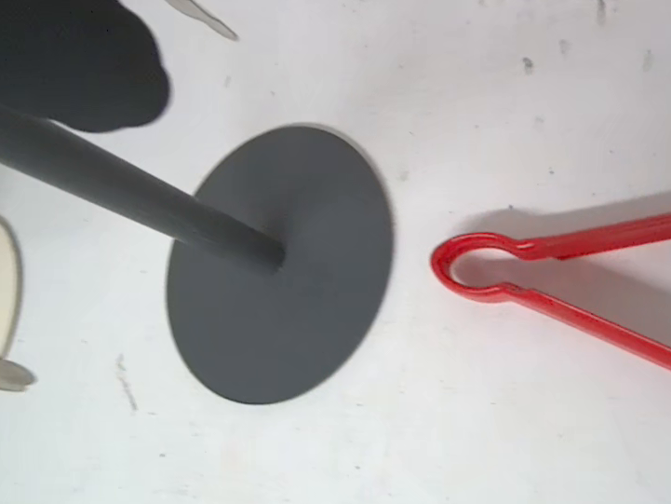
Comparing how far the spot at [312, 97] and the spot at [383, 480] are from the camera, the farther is the spot at [312, 97].
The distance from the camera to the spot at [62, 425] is 0.387 metres.
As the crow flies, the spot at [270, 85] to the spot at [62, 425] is 0.222 metres.
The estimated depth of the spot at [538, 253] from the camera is 0.258 metres.
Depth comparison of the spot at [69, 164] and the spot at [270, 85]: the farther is the spot at [270, 85].
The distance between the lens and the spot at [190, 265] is 0.362 metres.
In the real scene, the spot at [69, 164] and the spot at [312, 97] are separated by 0.156 metres, point to point.
